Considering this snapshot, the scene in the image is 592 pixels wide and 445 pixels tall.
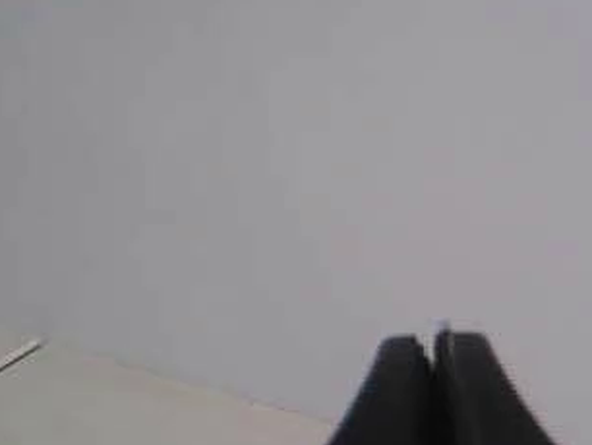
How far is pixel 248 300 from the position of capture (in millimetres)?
743

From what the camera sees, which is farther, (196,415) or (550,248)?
(196,415)

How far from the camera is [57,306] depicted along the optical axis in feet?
2.653

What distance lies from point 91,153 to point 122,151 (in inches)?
1.03

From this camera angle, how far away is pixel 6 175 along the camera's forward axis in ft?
2.571

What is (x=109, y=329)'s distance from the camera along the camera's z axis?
79.8 centimetres

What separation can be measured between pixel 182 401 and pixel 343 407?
0.411 feet

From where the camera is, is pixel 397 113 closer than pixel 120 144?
Yes

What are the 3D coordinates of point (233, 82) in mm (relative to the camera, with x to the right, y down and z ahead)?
(-45, -100, 686)

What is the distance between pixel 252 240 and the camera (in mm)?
724

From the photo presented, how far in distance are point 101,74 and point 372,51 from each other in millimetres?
210

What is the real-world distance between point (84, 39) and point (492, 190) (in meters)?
0.318

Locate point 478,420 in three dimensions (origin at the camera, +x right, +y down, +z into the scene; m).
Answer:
(0.018, 0.019, 0.093)

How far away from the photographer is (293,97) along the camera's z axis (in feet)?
2.210

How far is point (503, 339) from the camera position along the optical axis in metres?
0.677

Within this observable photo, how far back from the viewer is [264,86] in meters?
0.679

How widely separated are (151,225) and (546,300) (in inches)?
11.96

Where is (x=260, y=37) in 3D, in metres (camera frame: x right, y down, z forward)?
(-0.025, -0.129, 0.667)

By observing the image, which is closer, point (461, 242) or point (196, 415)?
point (461, 242)

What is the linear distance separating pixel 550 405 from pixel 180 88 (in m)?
0.352

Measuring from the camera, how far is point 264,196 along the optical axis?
2.323ft
